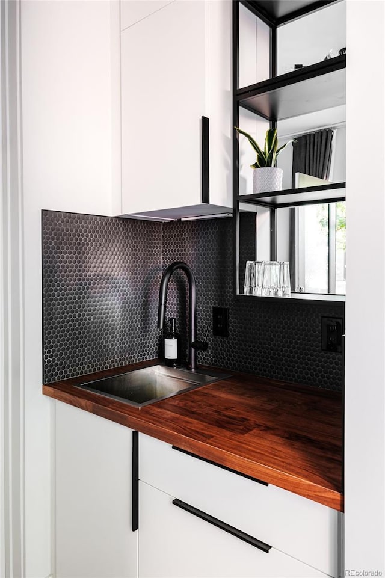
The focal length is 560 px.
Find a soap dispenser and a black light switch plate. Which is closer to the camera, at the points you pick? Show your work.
Soap dispenser: pixel (172, 345), depth ≈ 218.4 cm
Black light switch plate: pixel (332, 334), depth ≈ 183.5 cm
Comparison: 183.5 < 218.4
Closer to the camera: black light switch plate
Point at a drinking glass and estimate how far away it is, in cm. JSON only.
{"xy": [285, 278], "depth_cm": 181.8}
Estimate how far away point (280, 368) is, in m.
1.970
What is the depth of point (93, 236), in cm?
204.2
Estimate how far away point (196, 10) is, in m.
1.743
